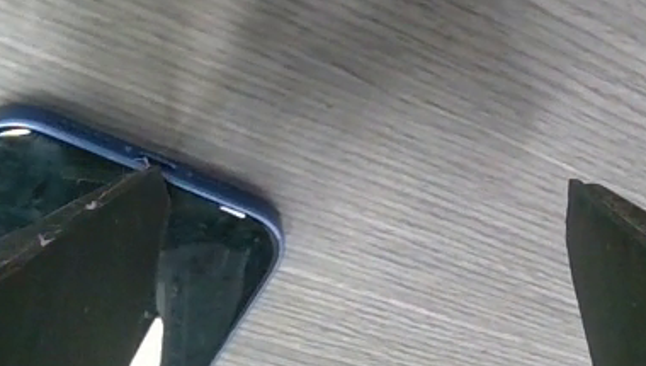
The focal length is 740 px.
true distance point column 449, row 138 to point column 561, row 116	2.7 cm.
sensor-to-point column 318, row 245 distance	18.1 cm.
point column 138, row 177 / point column 191, row 4 distance	3.5 cm.
point column 11, row 4 camera depth	14.2 cm.
point column 136, row 53 z distance from camera	15.0 cm.
point column 449, row 138 camera distance	16.8 cm.
point column 136, row 53 ↔ point column 11, row 4 distance	2.5 cm.
front-most of point column 561, row 116, point column 138, row 177	Point column 138, row 177.
